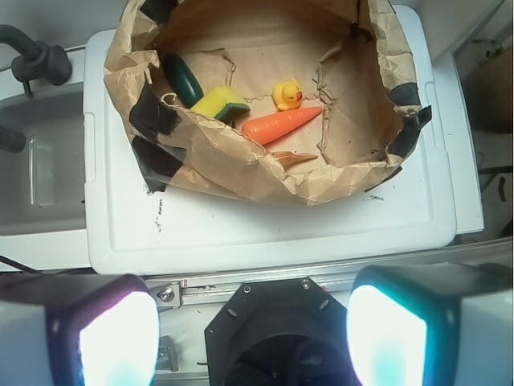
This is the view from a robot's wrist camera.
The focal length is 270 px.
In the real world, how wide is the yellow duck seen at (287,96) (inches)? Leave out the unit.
1.2
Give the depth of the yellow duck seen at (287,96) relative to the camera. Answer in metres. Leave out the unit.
0.277
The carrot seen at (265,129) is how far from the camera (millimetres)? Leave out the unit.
278
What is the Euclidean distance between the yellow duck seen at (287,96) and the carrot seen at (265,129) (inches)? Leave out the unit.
1.7
